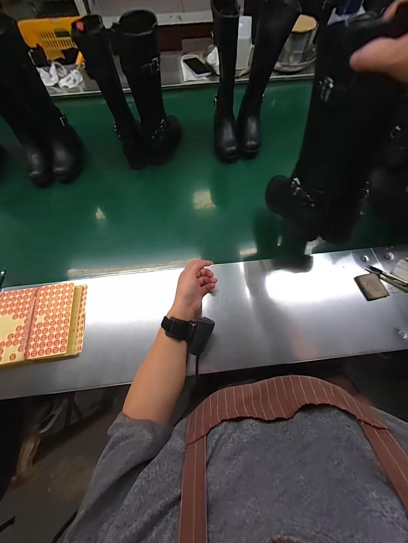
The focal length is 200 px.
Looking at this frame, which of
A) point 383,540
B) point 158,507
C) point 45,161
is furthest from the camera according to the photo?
point 45,161

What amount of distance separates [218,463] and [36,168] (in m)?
0.888

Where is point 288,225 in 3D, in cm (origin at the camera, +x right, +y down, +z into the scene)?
(20.7, -11.3, 48.5)

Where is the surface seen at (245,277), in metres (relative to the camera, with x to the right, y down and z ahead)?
(0.181, 0.028, 0.852)

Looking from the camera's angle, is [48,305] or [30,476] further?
[30,476]

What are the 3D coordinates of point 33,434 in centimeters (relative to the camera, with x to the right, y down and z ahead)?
(-49.5, 47.4, 57.2)

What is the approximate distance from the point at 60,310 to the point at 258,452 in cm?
45.3

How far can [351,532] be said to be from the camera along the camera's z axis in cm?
13.1

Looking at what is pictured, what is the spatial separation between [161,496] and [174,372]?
0.605ft

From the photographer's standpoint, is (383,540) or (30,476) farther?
(30,476)

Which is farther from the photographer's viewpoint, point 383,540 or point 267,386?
point 267,386

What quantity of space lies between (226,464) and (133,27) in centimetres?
75.8

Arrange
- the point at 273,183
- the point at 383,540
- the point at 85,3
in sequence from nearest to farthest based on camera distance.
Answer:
the point at 383,540 < the point at 273,183 < the point at 85,3

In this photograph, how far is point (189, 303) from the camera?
15.22 inches

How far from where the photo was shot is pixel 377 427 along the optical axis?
198mm

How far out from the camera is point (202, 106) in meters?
0.788

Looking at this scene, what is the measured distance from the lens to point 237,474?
0.185 meters

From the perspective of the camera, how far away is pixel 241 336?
2.948 ft

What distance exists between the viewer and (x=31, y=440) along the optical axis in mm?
564

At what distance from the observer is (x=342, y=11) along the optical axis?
29.92 inches

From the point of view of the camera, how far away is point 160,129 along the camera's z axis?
1.994 feet

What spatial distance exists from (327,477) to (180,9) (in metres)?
2.661

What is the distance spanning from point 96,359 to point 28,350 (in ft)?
0.425
